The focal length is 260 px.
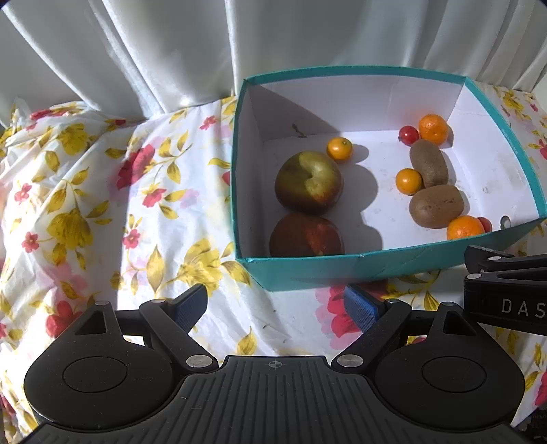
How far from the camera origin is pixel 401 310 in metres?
0.086

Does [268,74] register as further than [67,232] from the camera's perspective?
No

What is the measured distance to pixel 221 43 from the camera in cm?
29.9

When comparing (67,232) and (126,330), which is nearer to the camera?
(126,330)

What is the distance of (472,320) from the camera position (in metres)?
0.071

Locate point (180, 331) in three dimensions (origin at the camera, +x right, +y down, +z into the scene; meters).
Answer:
(-0.030, 0.035, 0.074)

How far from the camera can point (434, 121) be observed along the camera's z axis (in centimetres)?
27.3

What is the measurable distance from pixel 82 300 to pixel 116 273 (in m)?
0.070

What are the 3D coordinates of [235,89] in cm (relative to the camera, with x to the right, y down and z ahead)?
(-6.6, -23.3, 39.0)

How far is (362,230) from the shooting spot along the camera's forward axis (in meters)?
0.270

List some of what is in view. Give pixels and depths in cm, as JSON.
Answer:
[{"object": "flowered cloth", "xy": [102, 191], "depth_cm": 33.9}, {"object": "teal box", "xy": [328, 269], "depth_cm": 17.8}]

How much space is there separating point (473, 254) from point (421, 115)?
255mm

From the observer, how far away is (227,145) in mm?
348

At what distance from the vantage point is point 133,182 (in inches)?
14.00

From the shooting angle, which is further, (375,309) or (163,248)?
(163,248)

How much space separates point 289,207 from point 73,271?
303 millimetres

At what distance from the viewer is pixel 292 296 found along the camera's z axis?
0.832ft

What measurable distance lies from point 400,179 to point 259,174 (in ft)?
0.550
